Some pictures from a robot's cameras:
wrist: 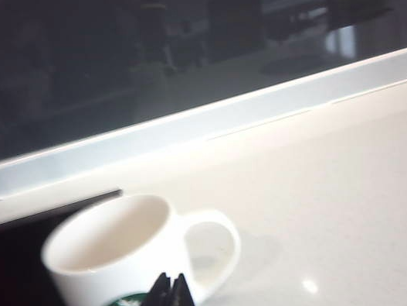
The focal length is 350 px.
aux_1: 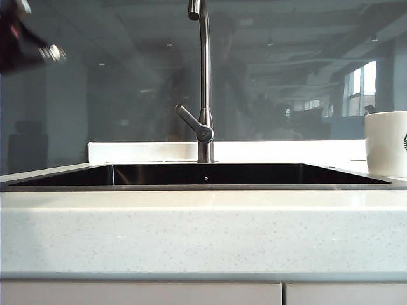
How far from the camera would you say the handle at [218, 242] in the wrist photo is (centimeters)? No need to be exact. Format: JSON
{"value_cm": 34}
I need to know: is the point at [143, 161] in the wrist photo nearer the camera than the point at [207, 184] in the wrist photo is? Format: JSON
{"value": false}
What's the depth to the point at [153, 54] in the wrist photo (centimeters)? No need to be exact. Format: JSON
{"value_cm": 57}
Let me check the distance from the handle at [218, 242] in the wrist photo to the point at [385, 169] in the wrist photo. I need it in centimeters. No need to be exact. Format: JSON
{"value_cm": 20}
